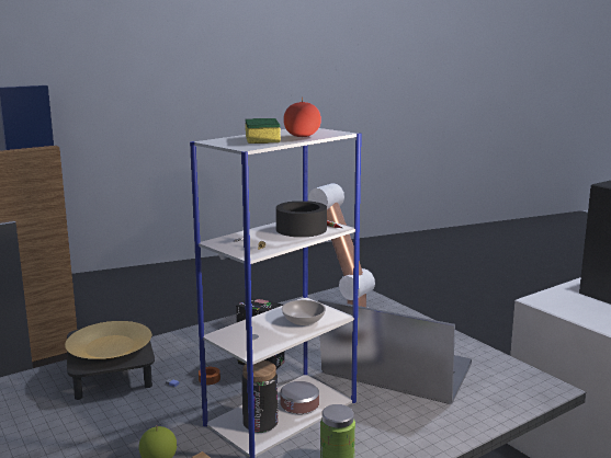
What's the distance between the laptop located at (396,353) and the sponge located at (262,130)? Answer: 61 cm
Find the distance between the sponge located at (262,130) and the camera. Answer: 116 cm
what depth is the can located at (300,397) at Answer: 140 cm
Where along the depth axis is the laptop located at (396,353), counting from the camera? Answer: 146 cm
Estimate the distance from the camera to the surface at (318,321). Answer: 138 cm
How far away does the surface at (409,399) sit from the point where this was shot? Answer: 147 cm
